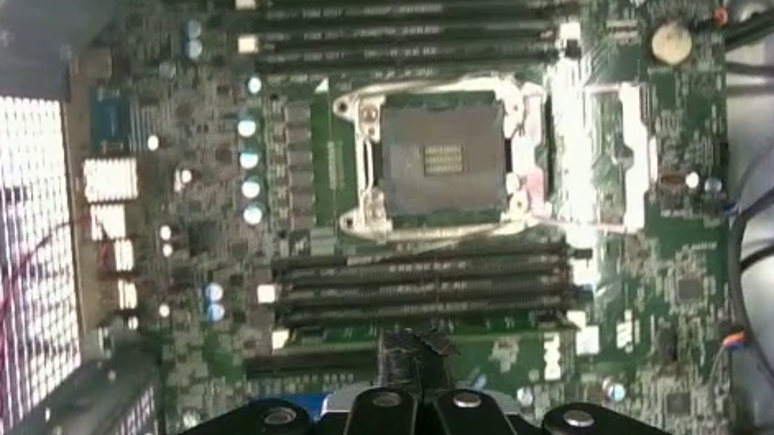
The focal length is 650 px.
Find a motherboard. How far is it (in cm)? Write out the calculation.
Pixel: (472, 156)
Endpoints: (82, 206), (727, 206)
Apparent size = 727 − 82 = 645 px
Real size ≈ 30.2 cm
Depth = focal length × real size ÷ apparent size = 650 × 30.2 ÷ 645 = 30.4 cm
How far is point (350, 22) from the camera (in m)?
0.306
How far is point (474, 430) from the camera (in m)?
0.096
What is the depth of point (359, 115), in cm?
30.9
